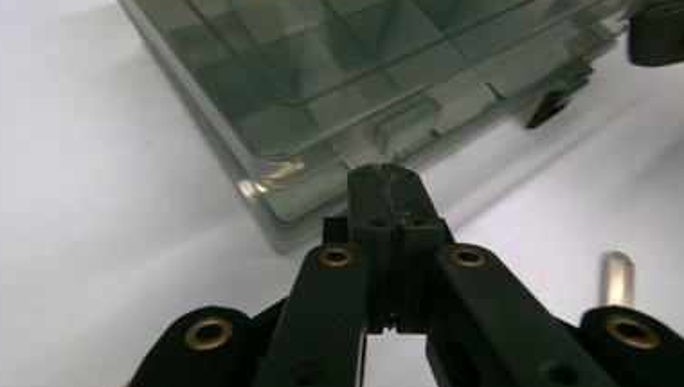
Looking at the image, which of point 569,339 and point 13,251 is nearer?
point 569,339

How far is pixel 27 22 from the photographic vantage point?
184 millimetres

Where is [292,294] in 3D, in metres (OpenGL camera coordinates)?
(-0.008, -0.017, -0.067)

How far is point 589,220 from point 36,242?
0.784 ft

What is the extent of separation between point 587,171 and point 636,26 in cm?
7.5

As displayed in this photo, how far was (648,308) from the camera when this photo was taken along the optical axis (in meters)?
0.174

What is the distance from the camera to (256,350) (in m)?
0.065

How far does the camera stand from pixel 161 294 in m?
0.146

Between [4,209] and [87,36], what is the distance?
88 millimetres

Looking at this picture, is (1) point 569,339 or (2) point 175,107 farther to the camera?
(2) point 175,107

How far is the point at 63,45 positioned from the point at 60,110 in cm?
3.6

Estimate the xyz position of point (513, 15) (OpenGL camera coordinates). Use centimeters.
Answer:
(8.3, 8.6, -18.5)

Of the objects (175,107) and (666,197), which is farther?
(666,197)

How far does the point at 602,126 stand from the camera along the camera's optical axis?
0.216m

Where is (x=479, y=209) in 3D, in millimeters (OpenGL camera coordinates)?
(65, -8, -181)

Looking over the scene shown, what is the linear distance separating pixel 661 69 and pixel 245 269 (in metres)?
0.285

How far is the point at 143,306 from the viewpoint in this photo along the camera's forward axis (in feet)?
0.469

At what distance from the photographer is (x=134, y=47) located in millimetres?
188

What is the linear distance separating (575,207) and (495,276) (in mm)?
149

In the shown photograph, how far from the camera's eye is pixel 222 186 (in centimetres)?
16.6

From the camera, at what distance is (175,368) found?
0.055 metres

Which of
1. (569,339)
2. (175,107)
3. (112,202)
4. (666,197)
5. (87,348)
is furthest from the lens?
(666,197)

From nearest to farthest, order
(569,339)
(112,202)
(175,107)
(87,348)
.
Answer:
(569,339) < (87,348) < (112,202) < (175,107)
